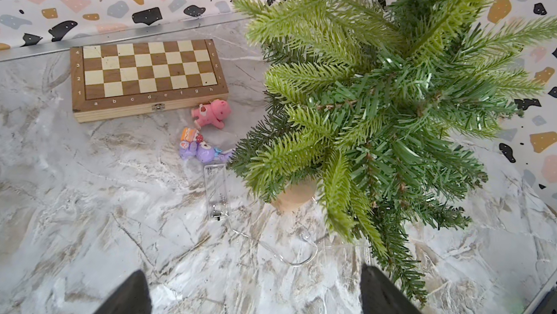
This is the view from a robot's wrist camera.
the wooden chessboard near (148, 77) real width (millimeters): 122
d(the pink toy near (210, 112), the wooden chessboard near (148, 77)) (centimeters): 11.6
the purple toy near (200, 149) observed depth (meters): 0.429
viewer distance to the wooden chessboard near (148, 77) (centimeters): 46.1
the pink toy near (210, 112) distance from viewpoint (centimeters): 46.7
